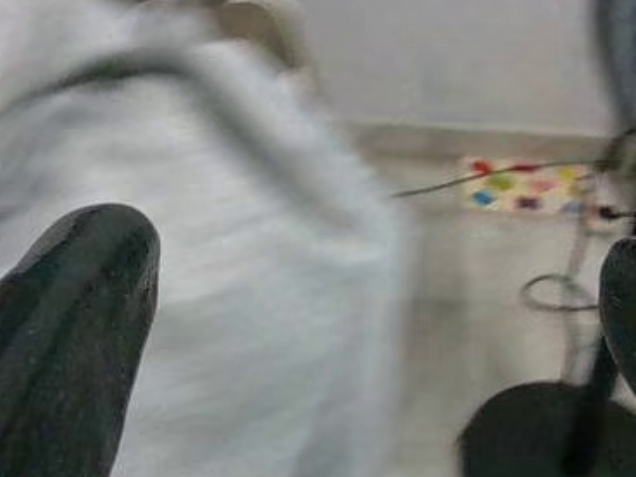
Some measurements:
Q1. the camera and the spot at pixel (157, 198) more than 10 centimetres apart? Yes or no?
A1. yes

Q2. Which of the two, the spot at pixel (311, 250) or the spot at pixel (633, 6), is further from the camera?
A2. spot at pixel (633, 6)

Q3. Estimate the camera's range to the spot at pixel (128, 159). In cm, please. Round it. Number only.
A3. 19

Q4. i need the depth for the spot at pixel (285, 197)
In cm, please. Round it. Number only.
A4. 22

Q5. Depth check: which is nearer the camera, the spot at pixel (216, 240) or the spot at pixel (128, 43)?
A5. spot at pixel (216, 240)

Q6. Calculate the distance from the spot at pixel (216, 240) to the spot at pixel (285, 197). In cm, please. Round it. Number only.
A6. 4

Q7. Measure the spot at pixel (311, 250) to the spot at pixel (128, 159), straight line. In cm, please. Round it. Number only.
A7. 6

